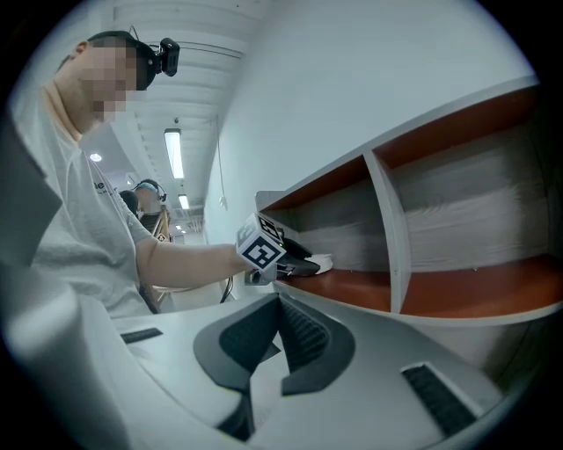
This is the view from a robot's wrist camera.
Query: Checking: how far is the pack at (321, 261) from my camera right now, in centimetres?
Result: 32.1
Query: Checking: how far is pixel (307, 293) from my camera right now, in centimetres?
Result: 24.4
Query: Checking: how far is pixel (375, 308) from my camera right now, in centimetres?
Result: 14.0
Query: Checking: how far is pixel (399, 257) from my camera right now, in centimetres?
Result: 11.8
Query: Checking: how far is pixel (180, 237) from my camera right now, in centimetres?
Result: 429.8
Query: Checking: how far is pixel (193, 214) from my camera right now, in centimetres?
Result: 395.4
